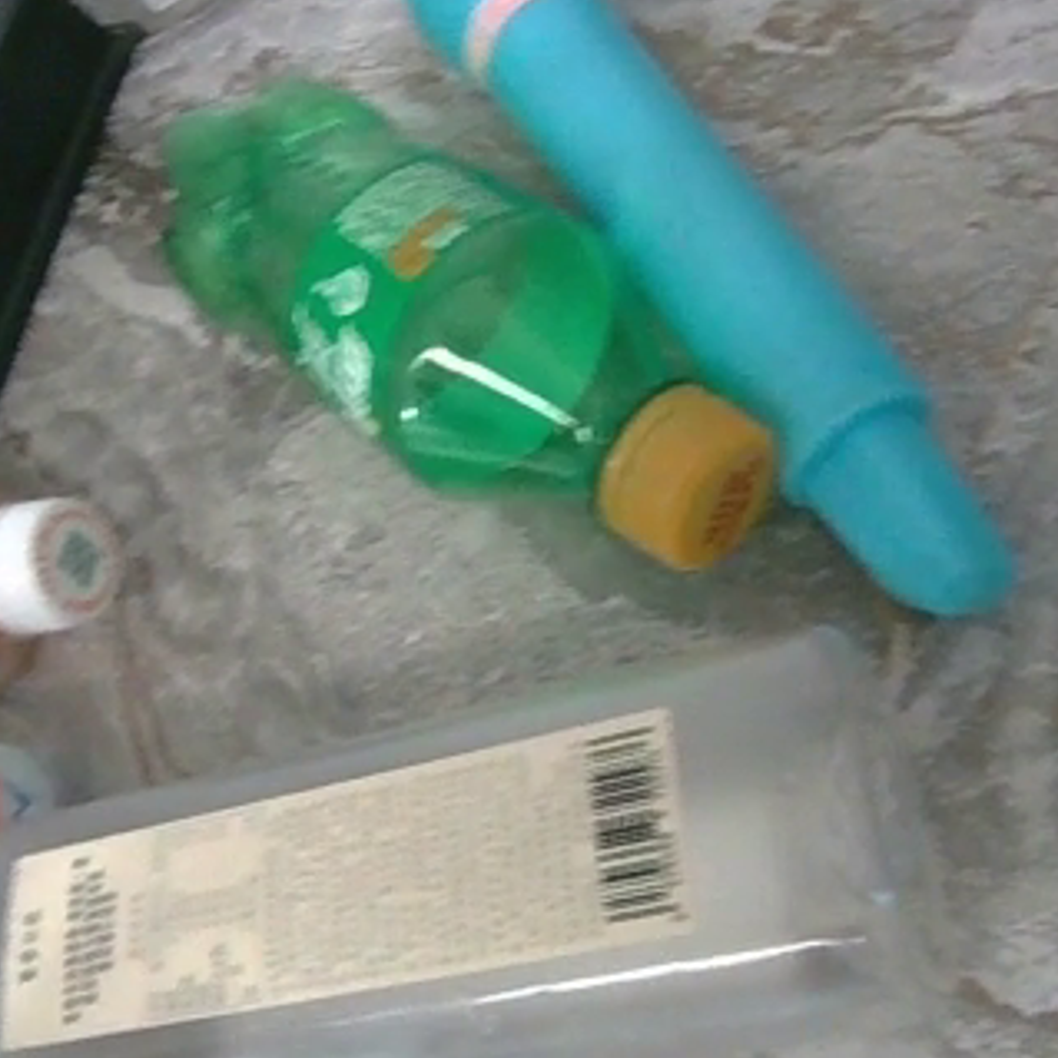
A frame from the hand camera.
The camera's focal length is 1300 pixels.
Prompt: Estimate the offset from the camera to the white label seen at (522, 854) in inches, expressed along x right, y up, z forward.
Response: [-0.2, -2.0, 7.5]

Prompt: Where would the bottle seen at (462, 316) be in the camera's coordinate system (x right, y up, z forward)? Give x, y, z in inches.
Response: [-0.7, 1.4, 9.3]

